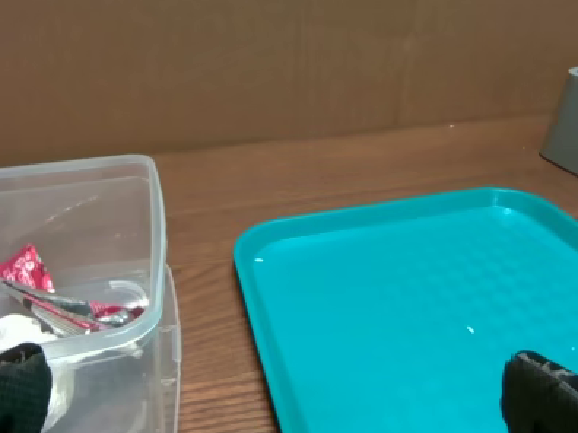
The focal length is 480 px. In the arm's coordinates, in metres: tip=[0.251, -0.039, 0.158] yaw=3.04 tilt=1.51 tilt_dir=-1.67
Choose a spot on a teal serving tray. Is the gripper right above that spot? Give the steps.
Teal serving tray: pixel (405, 289)
Spot straight below the gripper: below the image
Offset right in the image ≈ 0.096 m
Offset up in the image ≈ 0.220 m
Image right, in the arm's axes = (cos(yaw), sin(yaw)) = (cos(3.04), sin(3.04)) = (-0.995, 0.101)
Image up, in the arm's axes = (-sin(yaw), cos(yaw)) = (-0.101, -0.995)
Move = offset right × image right + offset up × image up = 0.096 × (-0.995, 0.101) + 0.220 × (-0.101, -0.995) = (-0.118, -0.209) m
Goal = tip + move = (0.251, -0.039) + (-0.118, -0.209) = (0.133, -0.248) m
Distance to move = √((-0.118)² + (-0.209)²) = 0.240 m
Lined up (within 0.02 m)? 0.240 ≥ 0.02, so no
